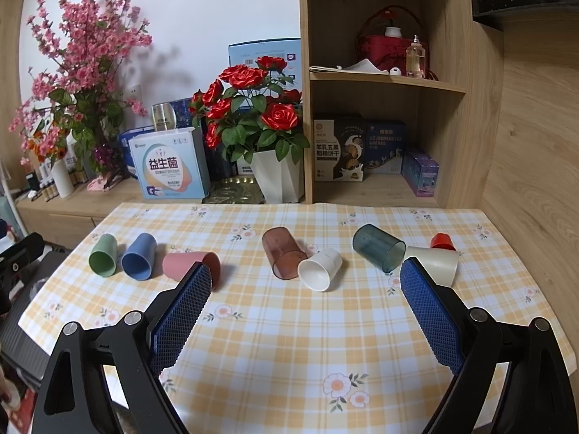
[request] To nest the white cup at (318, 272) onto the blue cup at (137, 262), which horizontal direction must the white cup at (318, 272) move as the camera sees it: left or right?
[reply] left
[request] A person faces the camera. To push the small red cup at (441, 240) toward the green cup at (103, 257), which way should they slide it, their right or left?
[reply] right
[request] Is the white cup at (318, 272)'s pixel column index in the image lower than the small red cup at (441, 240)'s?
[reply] yes
